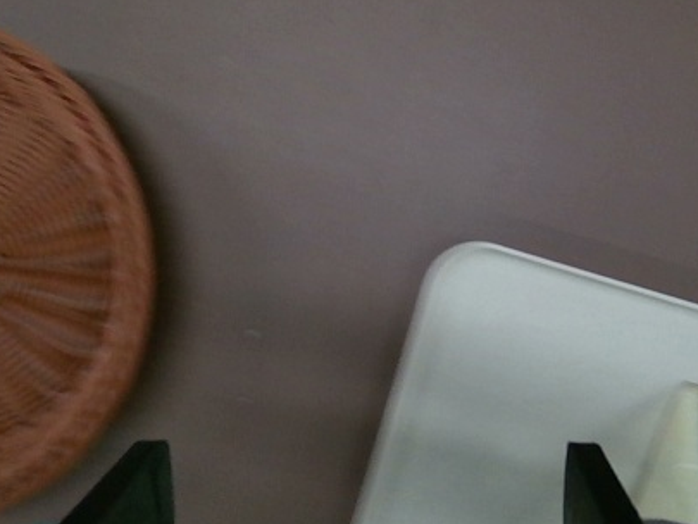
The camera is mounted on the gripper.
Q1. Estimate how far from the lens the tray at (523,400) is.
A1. 0.406 m

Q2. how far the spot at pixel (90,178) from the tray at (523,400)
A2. 0.299 m

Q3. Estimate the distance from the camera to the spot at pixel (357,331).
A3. 0.422 m

